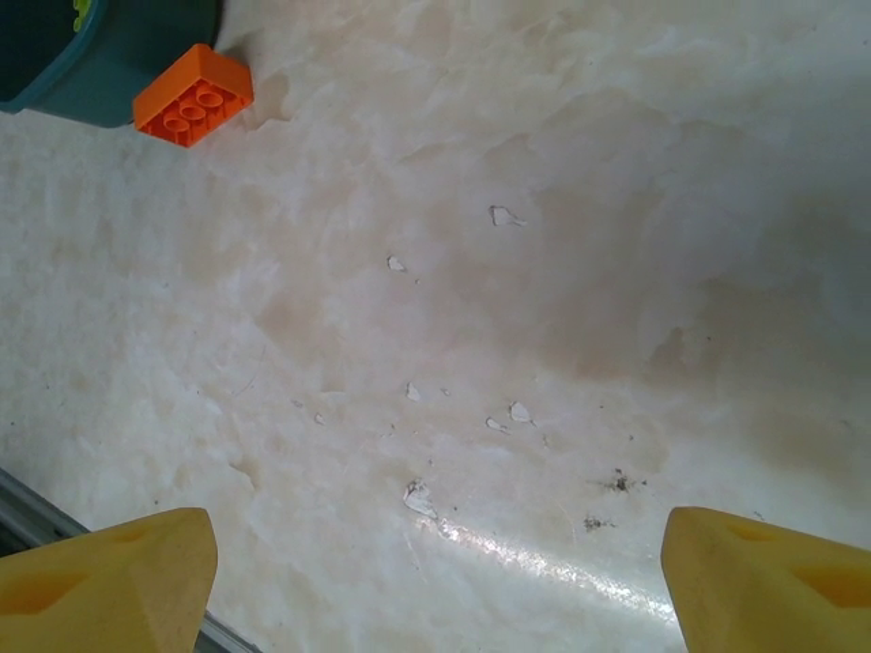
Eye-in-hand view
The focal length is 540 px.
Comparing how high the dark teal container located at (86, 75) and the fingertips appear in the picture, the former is higher.
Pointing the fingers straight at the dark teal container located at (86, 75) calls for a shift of 7.4 inches left and 2.9 inches up.
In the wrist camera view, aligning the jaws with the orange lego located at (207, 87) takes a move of 4.6 inches left and 2.6 inches up.
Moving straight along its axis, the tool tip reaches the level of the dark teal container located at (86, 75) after 9.8 inches.
